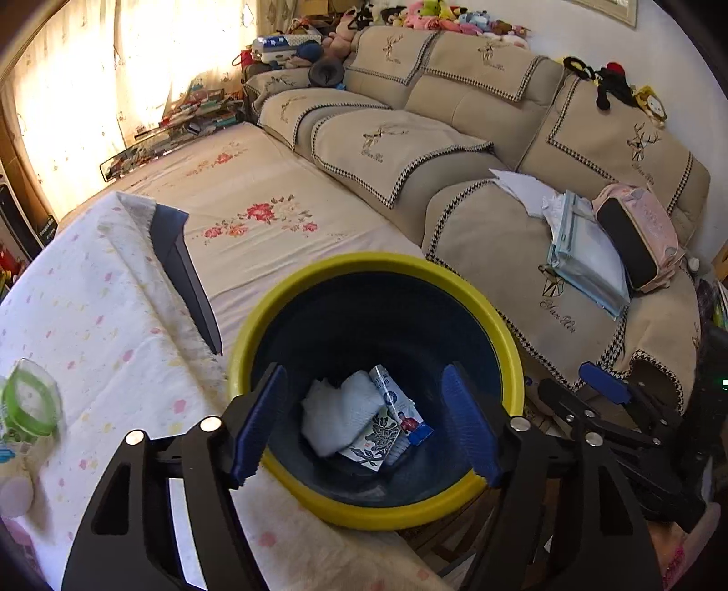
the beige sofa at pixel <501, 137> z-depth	36.5 inches
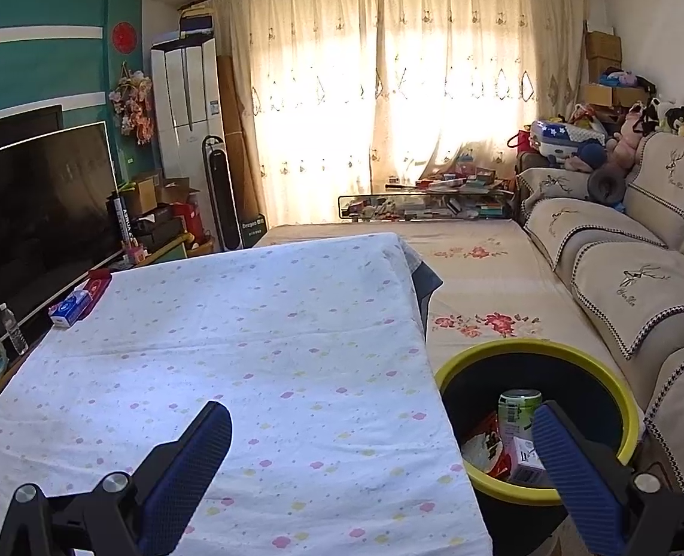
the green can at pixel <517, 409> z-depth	15.1 inches
